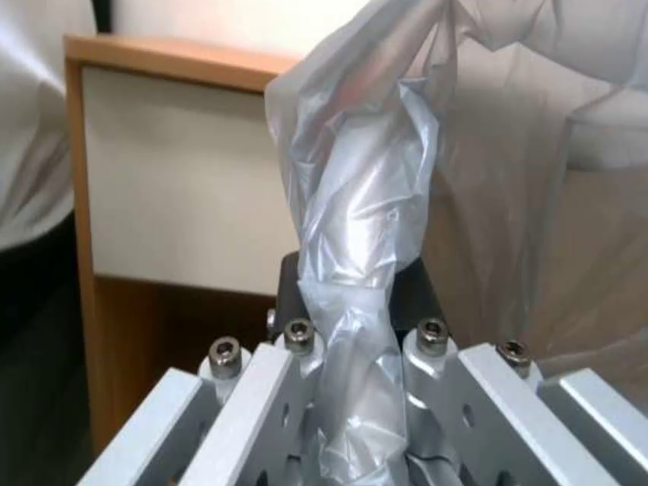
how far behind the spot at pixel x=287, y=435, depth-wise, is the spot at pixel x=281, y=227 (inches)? 10.3
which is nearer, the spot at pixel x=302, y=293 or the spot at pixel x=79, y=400 spot at pixel x=302, y=293
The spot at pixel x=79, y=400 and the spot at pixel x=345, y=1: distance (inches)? 25.0
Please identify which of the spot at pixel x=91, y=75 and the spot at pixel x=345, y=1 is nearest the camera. spot at pixel x=91, y=75
